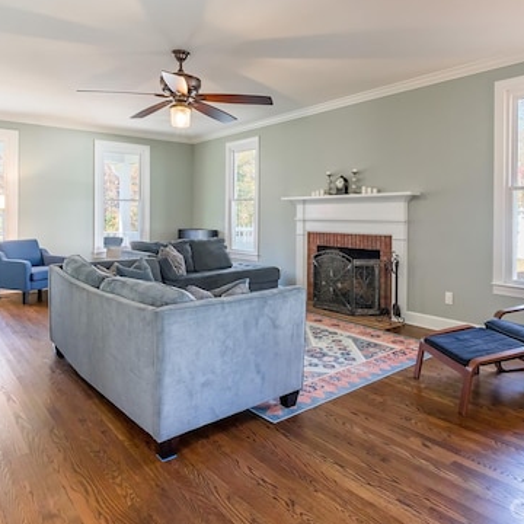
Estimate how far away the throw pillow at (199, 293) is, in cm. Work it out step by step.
Opposite edges: (185, 287), (213, 298)
Actual size ≈ 19.3 cm
Apparent size = √((213 - 185)² + (298 - 287)²) = 30 px
Focal length ≈ 430 px
Depth = focal length × actual size / apparent size = 430 × 19.3 / 30 = 276.6 cm
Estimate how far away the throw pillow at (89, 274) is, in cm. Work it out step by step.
Opposite edges: (64, 259), (102, 282)
Actual size ≈ 33.1 cm
Apparent size = √((102 - 64)² + (282 - 259)²) = 44 px
Depth = focal length × actual size / apparent size = 430 × 33.1 / 44 = 323.5 cm
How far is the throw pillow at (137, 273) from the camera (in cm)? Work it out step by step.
Opposite edges: (115, 272), (151, 273)
Actual size ≈ 29.7 cm
Apparent size = √((151 - 115)² + (273 - 272)²) = 36 px
Depth = focal length × actual size / apparent size = 430 × 29.7 / 36 = 354.8 cm
